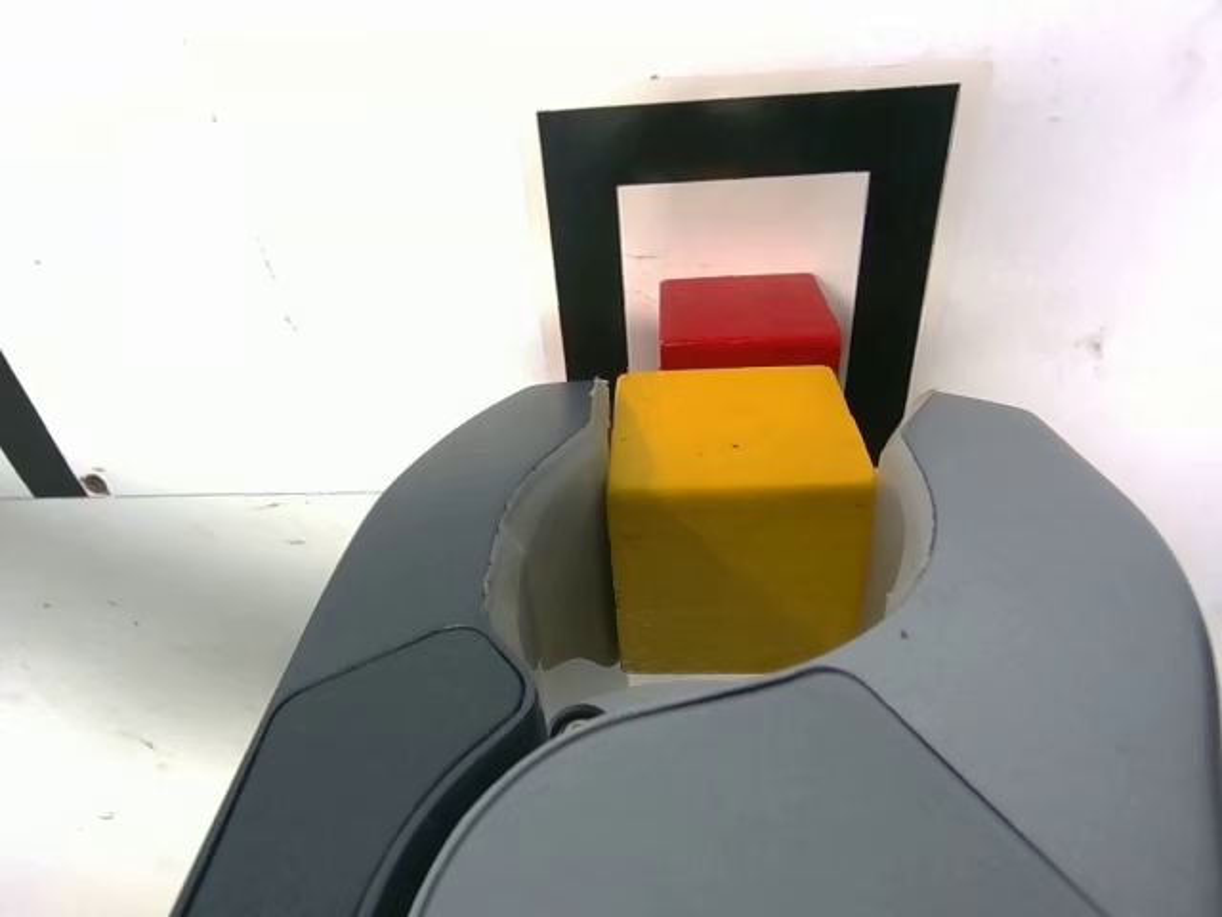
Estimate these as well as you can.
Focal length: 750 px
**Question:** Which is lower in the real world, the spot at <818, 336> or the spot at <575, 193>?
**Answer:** spot at <575, 193>

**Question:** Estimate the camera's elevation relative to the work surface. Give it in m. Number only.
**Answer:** 0.192

